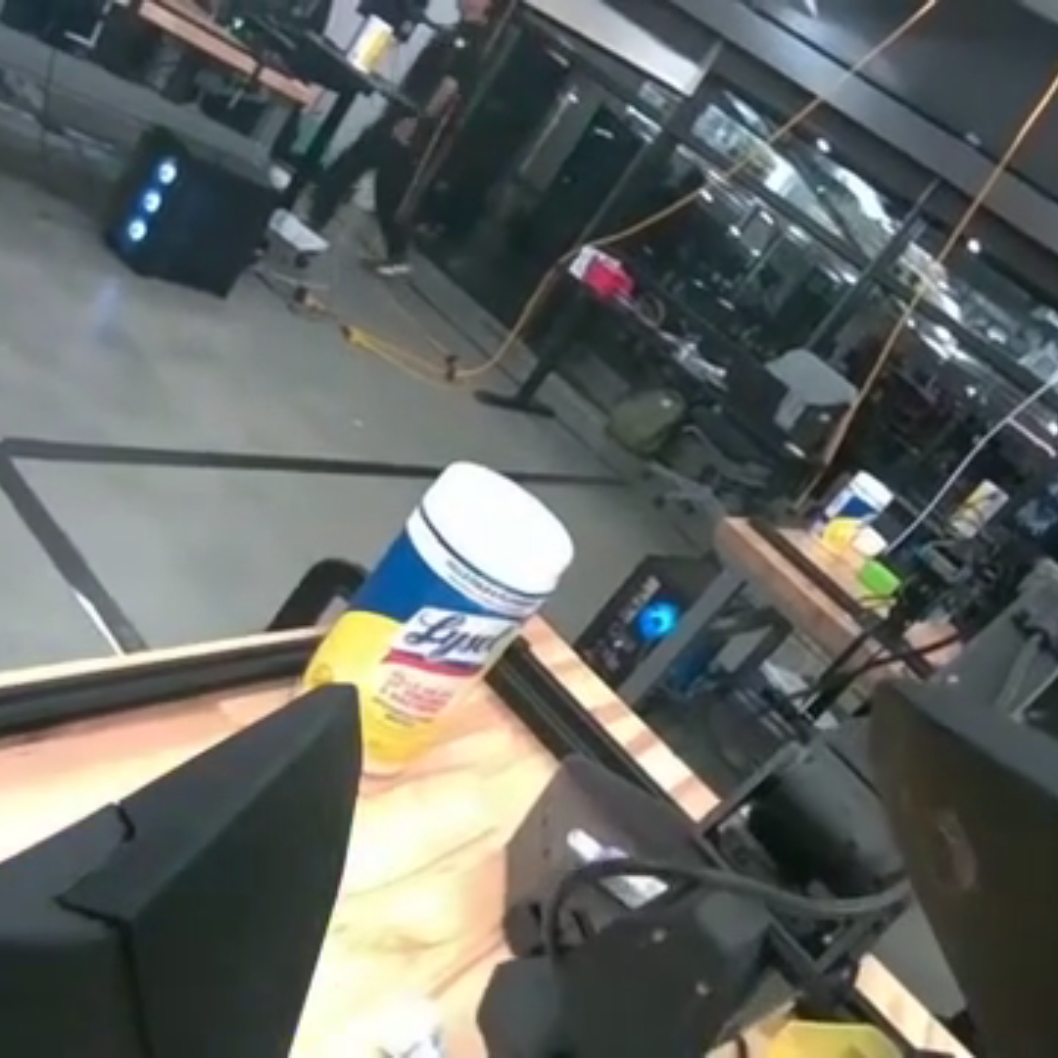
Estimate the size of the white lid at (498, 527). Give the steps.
Physical span: about 10.5 cm
Edge pixels: (435, 479), (560, 573)
Span in pixels = sqrt((560 - 435)^2 + (573 - 479)^2) = 156 px
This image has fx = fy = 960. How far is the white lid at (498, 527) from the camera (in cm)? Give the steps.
Depth = focal length * physical span / span in pixels = 960 * 10.5 / 156 = 64.6 cm
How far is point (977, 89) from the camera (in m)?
4.38
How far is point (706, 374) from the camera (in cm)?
470.0
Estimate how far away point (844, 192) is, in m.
4.55
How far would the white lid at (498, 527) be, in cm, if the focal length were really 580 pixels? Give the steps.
Depth = focal length * physical span / span in pixels = 580 * 10.5 / 156 = 39.0 cm
